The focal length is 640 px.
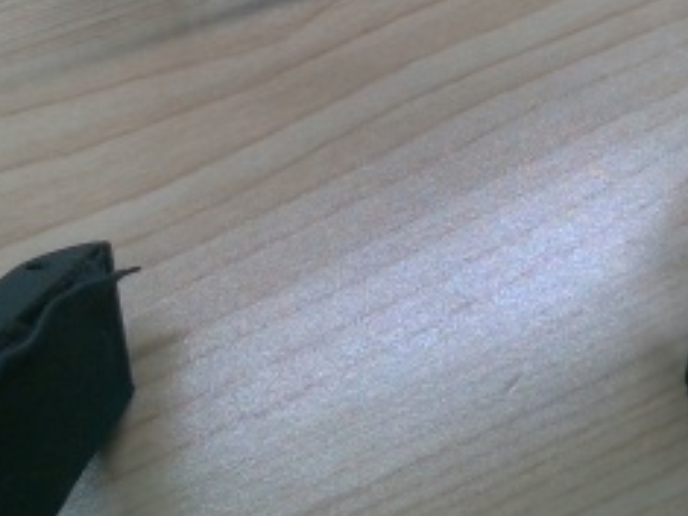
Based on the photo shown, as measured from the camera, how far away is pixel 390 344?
0.336 feet

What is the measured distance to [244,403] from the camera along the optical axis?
99mm

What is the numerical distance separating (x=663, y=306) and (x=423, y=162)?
0.159 ft

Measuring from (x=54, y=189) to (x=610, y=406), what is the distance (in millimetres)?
102

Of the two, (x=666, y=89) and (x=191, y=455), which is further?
(x=666, y=89)

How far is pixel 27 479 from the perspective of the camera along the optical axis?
0.224 feet

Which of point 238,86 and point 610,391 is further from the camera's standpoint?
point 238,86

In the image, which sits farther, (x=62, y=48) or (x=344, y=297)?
(x=62, y=48)

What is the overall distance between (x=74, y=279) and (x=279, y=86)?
0.202ft

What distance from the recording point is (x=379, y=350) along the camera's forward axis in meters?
0.102

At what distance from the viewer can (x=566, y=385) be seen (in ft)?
0.324

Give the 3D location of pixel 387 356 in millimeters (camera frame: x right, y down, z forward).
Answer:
(7, 16, 102)

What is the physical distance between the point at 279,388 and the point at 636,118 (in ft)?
0.277

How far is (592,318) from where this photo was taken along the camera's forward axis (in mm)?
104

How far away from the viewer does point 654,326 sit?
103 mm

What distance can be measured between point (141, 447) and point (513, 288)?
0.212 ft

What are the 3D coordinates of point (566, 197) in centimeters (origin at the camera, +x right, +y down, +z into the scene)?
(4.0, -1.1, 11.4)

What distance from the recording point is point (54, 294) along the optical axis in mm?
77

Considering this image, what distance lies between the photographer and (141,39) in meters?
0.132

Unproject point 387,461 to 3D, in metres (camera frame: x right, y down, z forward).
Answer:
(0.007, 0.031, 0.094)

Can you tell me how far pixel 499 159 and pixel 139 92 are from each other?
0.230 ft
